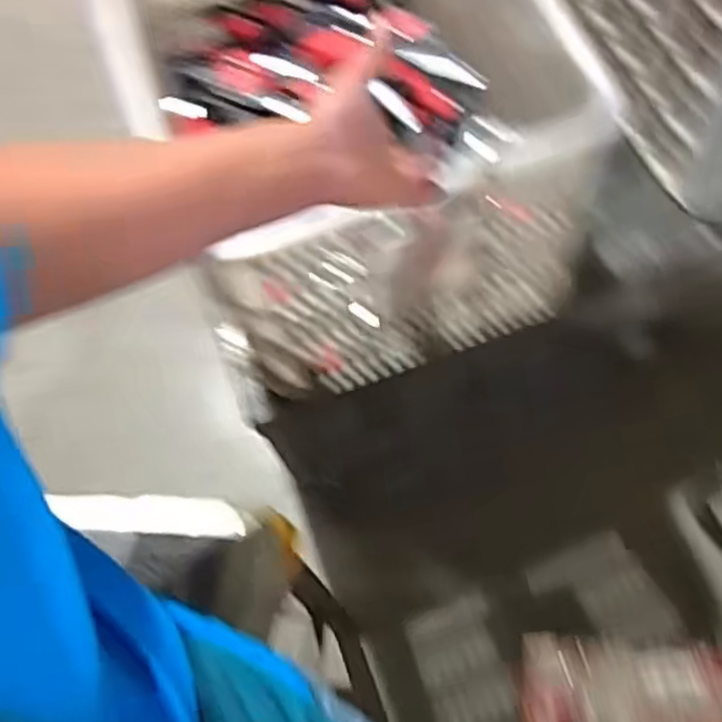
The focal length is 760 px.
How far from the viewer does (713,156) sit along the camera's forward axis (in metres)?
0.979

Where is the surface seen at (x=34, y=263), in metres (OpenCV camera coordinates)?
(-0.175, -0.052, 0.446)

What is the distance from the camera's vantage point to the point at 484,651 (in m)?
1.157

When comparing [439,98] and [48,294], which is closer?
[48,294]

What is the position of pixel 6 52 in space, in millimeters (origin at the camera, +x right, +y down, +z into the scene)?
(-795, -704, 1887)

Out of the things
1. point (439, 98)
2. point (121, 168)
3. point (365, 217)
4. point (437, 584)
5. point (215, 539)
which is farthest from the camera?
point (437, 584)

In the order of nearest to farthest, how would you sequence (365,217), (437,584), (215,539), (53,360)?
(215,539) < (365,217) < (437,584) < (53,360)

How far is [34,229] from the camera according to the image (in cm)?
43.3

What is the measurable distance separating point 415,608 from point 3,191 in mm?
952

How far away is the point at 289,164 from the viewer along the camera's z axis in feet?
1.572

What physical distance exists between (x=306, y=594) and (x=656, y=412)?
3.188 ft

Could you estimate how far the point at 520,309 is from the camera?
92.7 cm

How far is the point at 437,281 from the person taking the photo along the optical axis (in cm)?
84.9

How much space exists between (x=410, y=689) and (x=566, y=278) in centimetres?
66.6

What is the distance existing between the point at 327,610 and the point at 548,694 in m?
0.511

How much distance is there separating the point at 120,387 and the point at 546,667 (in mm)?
1192

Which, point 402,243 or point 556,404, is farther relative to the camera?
point 556,404

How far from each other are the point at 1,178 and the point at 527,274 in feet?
1.950

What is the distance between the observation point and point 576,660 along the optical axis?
0.462m

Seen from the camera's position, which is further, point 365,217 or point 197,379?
point 197,379

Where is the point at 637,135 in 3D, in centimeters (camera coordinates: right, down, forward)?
(38.4, -30.8, 100.8)

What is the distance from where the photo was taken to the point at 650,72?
99.4 centimetres

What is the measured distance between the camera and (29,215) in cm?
43.1
